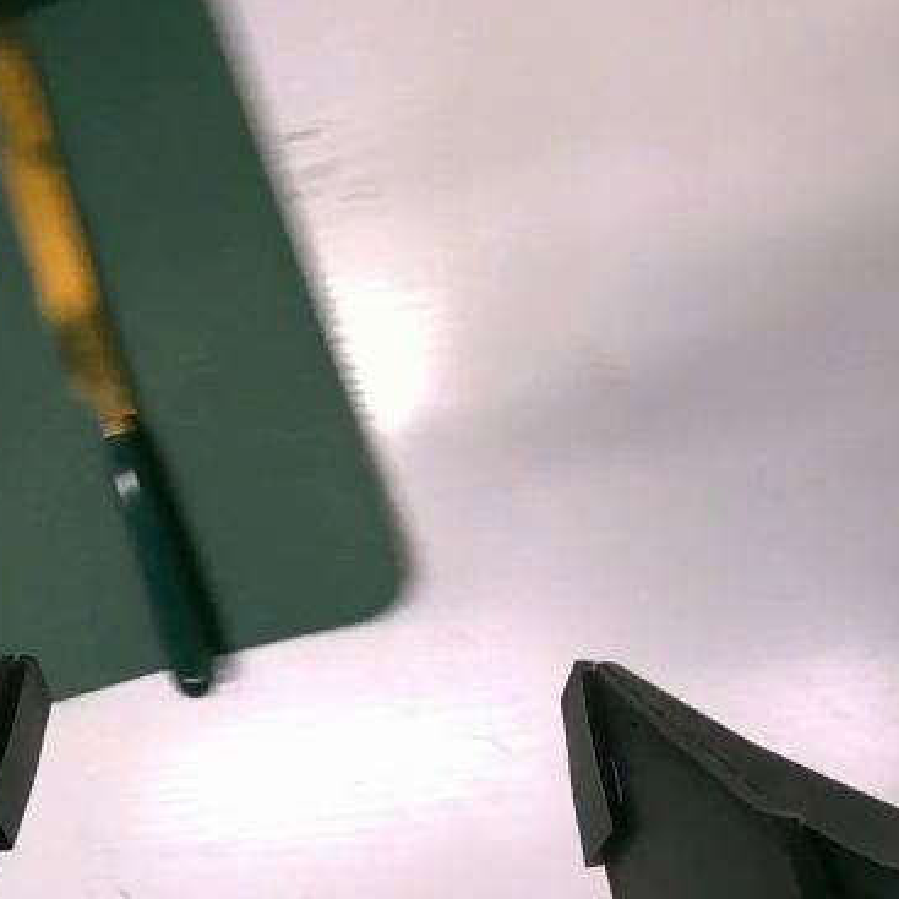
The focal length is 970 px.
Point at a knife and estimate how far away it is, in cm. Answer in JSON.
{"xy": [109, 407], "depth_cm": 27.6}
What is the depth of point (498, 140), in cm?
23.5
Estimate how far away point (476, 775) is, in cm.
28.5
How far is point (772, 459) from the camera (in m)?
0.240
